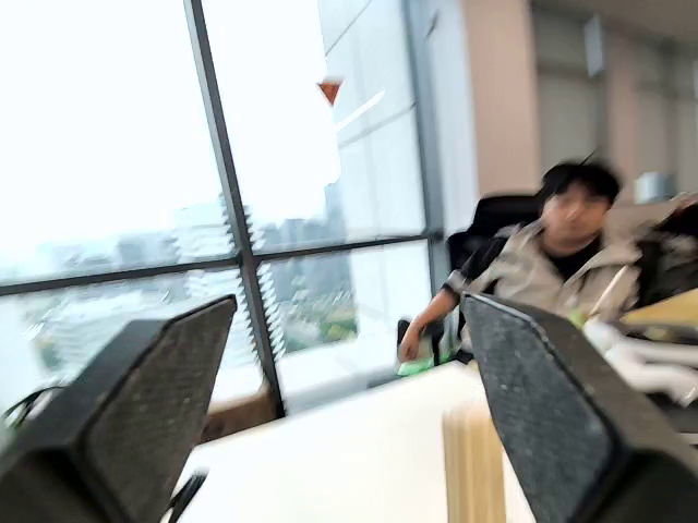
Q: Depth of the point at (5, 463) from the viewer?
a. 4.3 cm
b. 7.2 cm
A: a.
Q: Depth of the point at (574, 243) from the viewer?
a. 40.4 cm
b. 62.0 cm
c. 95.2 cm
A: c.
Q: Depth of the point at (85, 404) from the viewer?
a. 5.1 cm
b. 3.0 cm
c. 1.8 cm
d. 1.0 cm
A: a.
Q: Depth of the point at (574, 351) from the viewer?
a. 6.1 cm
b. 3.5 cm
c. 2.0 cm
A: a.
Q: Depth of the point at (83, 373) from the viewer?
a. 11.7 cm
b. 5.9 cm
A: b.
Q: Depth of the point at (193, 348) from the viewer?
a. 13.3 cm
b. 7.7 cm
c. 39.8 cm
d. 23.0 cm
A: b.
